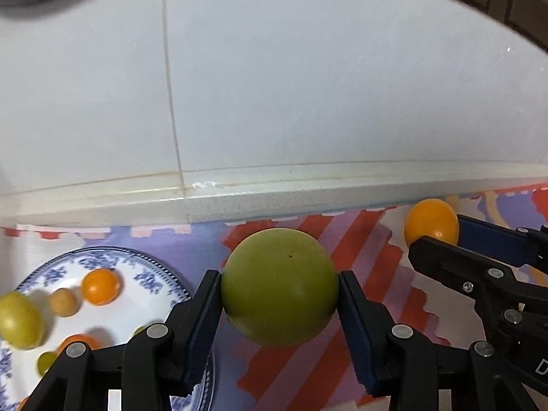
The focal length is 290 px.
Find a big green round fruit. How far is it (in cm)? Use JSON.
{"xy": [278, 283], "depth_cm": 9.3}
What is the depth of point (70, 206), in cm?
23.5
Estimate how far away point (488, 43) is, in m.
0.21
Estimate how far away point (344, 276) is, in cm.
10.9
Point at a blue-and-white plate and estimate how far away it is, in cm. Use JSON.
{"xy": [151, 290], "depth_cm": 21.8}
